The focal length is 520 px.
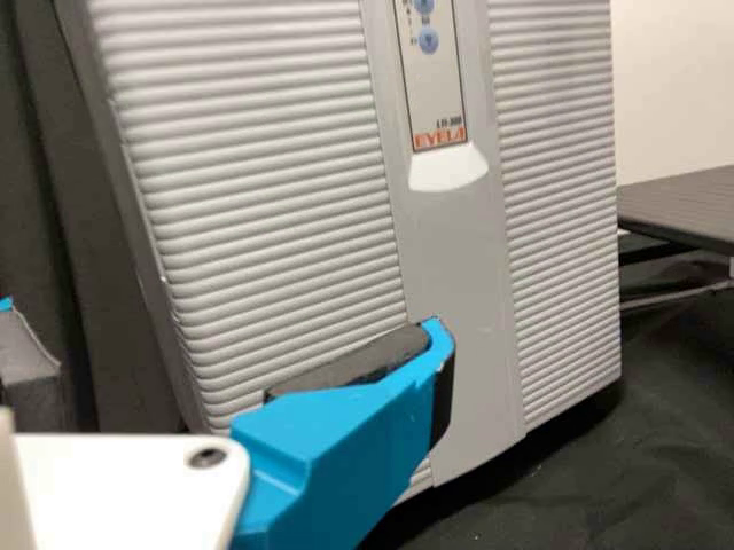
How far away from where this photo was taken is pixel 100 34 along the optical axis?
20.5 centimetres

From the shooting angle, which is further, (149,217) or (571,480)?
(571,480)

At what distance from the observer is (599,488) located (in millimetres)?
332

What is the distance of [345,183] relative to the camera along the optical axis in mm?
257

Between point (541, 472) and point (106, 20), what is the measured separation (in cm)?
35.5

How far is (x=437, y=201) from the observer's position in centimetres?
28.0

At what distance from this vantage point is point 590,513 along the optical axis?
31.7 cm

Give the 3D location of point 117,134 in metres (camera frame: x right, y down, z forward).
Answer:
(-0.105, -0.059, 0.223)

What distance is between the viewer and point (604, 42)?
0.32 metres

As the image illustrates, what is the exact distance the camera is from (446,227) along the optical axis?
28.5 centimetres

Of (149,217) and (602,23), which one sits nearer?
(149,217)

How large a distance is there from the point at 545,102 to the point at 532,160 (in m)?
0.03

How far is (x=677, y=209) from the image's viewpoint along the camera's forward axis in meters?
0.44

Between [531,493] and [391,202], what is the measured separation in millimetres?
215

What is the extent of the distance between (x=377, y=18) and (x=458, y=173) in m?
0.09

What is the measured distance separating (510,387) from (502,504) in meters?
0.08

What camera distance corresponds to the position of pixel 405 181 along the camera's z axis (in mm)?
271

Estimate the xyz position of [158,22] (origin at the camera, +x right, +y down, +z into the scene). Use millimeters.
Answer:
(-83, -101, 212)

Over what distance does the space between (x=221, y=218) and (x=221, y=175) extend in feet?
0.06

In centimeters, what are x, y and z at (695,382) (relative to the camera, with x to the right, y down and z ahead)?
(25.5, 8.5, 39.7)

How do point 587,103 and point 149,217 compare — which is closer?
point 149,217
